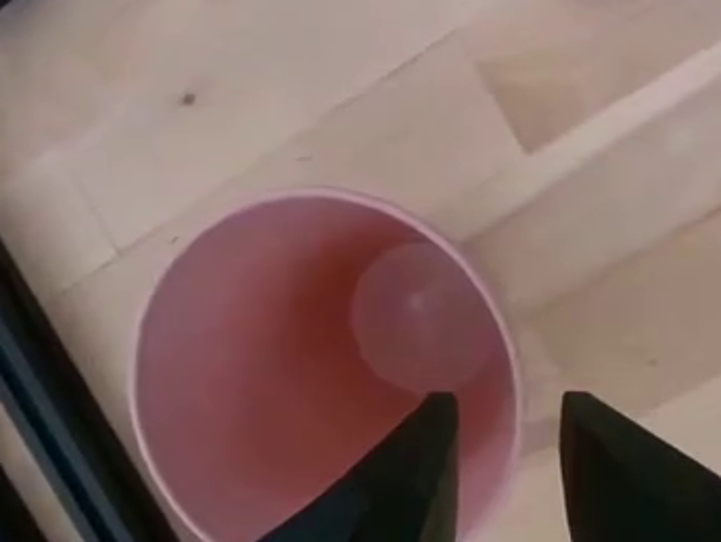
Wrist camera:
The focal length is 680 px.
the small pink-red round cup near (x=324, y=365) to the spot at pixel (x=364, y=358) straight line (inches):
1
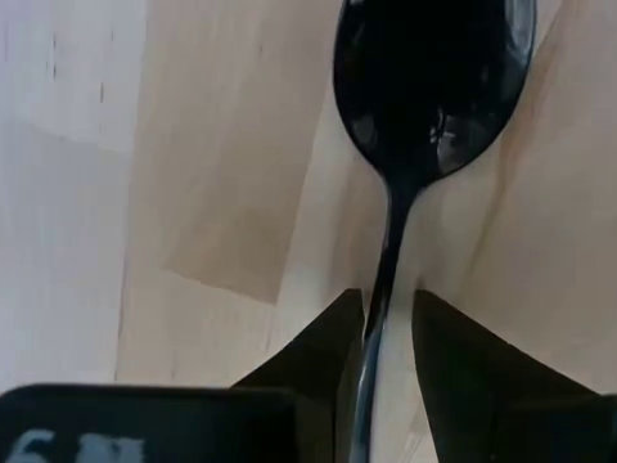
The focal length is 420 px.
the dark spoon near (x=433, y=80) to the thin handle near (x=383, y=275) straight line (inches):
2
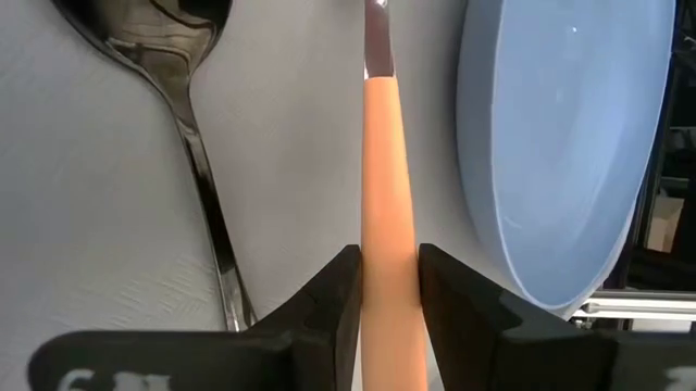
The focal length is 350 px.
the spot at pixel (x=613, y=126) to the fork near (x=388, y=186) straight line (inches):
11
